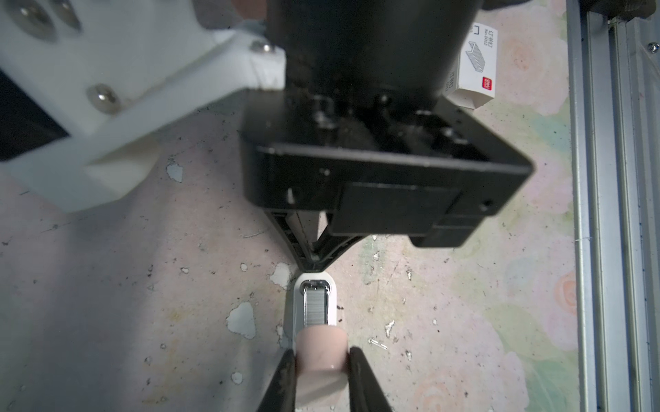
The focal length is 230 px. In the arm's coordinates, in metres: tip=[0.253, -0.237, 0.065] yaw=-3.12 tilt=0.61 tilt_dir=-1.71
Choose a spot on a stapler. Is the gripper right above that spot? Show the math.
Stapler: at (334, 299)
Going straight down, the gripper lands at: (319, 359)
Gap right in the picture ≈ 0.014 m
Gap up in the picture ≈ 0.015 m
Picture right, in the arm's axes = (cos(yaw), sin(yaw)) = (cos(-3.12), sin(-3.12)) = (-1.000, -0.022)
Picture up, in the arm's axes = (-sin(yaw), cos(yaw)) = (0.022, -1.000)
Move = gap right × picture right + gap up × picture up = 0.014 × (-1.000, -0.022) + 0.015 × (0.022, -1.000) = (-0.014, -0.015) m
Goal = tip + move = (0.253, -0.237) + (-0.014, -0.015) = (0.239, -0.252) m
Distance to move = √((-0.014)² + (-0.015)²) = 0.021 m
Lined up (within 0.02 m)? 0.021 ≥ 0.02, so no
